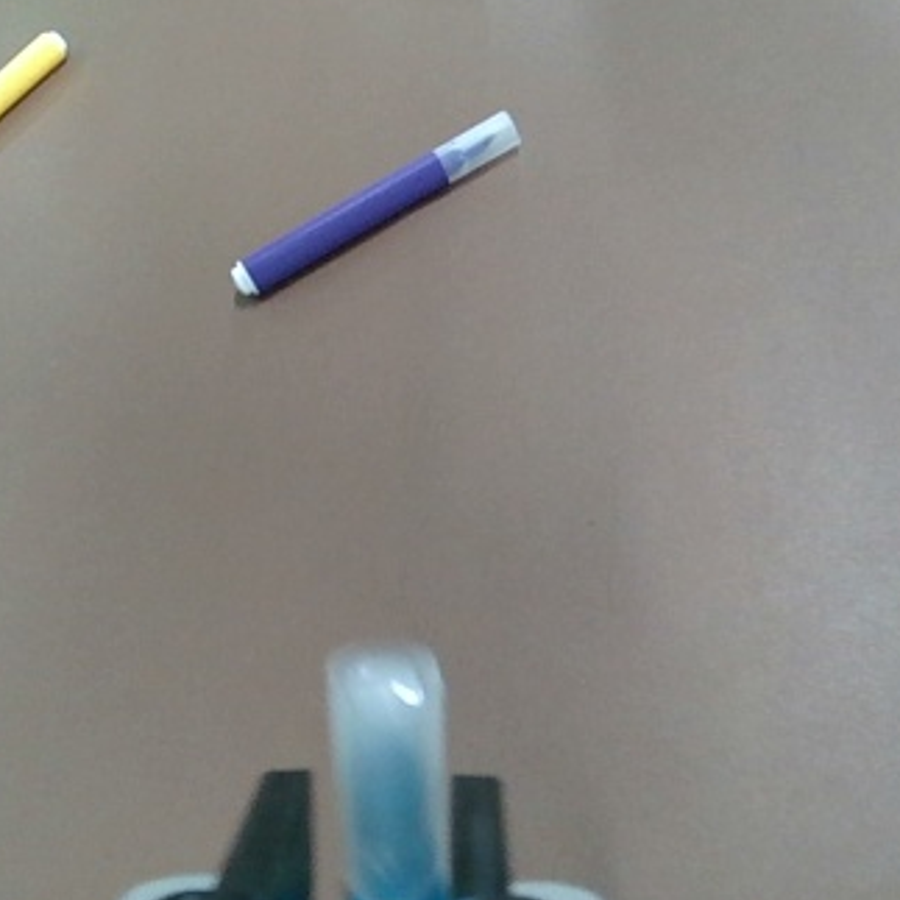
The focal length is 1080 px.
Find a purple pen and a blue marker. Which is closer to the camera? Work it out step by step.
Purple pen: pixel (486, 140), depth ≈ 44.7 cm
Blue marker: pixel (385, 695), depth ≈ 14.2 cm
Comparison: 14.2 < 44.7
Closer to the camera: blue marker
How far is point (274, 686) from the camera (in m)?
0.340
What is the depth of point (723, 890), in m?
0.277
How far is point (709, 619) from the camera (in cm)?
31.8
